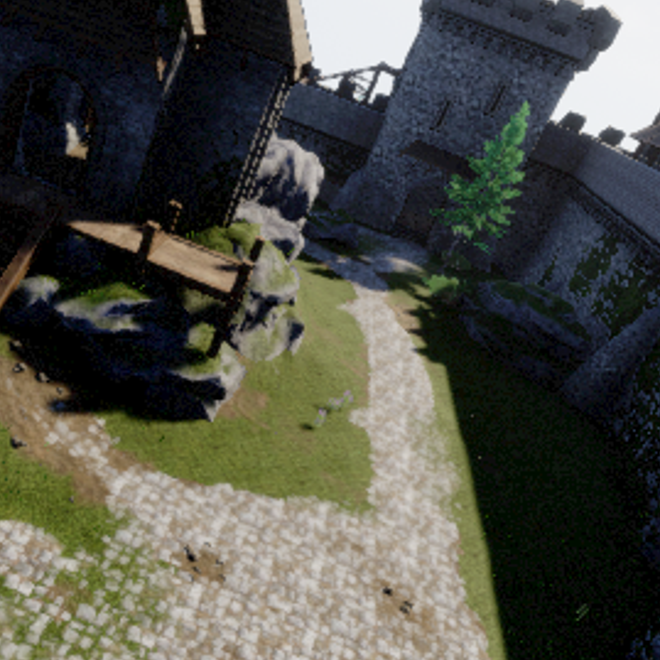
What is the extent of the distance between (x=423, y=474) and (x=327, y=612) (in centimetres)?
962

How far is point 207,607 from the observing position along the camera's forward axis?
16839 millimetres

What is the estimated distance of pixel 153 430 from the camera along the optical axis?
73.3 ft

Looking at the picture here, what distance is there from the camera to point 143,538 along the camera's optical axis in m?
18.0

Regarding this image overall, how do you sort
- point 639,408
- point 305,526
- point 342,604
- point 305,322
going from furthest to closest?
point 639,408 > point 305,322 > point 305,526 > point 342,604

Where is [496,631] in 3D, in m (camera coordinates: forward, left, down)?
(21.07, -4.26, 8.02)

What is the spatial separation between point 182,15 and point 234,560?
611 inches

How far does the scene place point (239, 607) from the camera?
56.8 feet

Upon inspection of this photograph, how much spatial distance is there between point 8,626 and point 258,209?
21.5 m

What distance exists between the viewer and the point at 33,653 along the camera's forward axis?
1354 centimetres

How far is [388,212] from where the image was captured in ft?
200

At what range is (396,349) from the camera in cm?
3775

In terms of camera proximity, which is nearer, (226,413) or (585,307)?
(226,413)

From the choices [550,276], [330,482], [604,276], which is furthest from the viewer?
[550,276]

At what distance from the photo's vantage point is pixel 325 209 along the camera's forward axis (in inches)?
2326

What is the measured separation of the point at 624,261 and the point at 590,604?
1053 inches

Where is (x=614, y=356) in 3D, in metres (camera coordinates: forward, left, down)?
(40.71, -12.95, 1.61)

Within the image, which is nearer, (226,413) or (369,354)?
(226,413)

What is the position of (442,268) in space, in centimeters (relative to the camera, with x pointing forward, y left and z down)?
(5426, -675, -361)

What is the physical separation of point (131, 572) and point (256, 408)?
9979mm

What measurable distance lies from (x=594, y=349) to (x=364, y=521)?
1038 inches

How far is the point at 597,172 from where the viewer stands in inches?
2239
